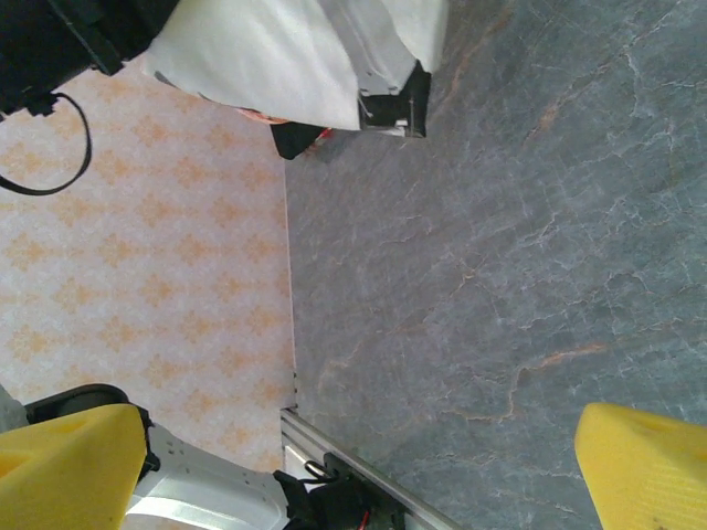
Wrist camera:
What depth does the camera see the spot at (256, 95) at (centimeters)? About 30.0 cm
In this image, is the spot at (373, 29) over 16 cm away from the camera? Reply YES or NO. YES
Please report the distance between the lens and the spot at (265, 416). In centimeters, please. About 84.1 cm
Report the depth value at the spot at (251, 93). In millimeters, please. About 300 mm
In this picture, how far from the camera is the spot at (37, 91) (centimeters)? About 22.1 cm
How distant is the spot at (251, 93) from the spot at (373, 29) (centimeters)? About 9.4 cm
